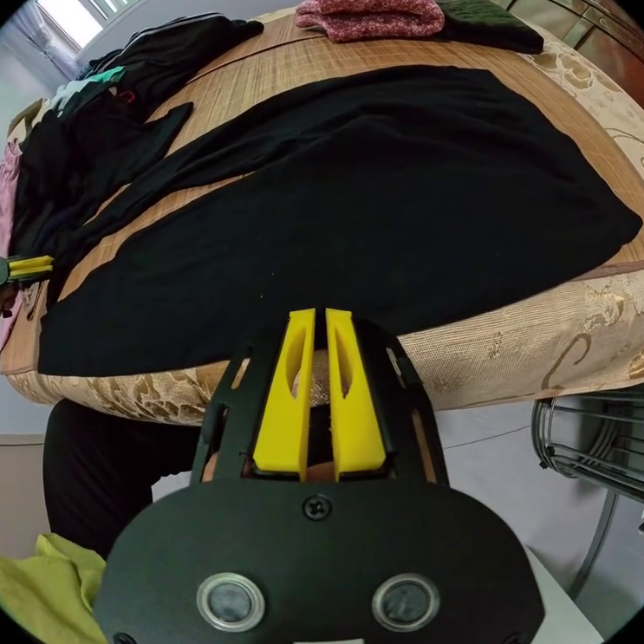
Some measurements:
1. Now determine: the surface at (473, 130) or the surface at (146, 139), which is farther from the camera?
The surface at (146, 139) is the farther one.
2. Quick check: how far is the surface at (190, 270) from the surface at (473, 130) (cm)?
Looks like 37.5 centimeters.
3. Say the depth of the surface at (319, 266). (in cm)
Roughly 21.1 centimeters from the viewpoint.
4. Based on this photo, what's the distance between the surface at (319, 266) and the surface at (217, 295) (cm)?
10.8 centimeters
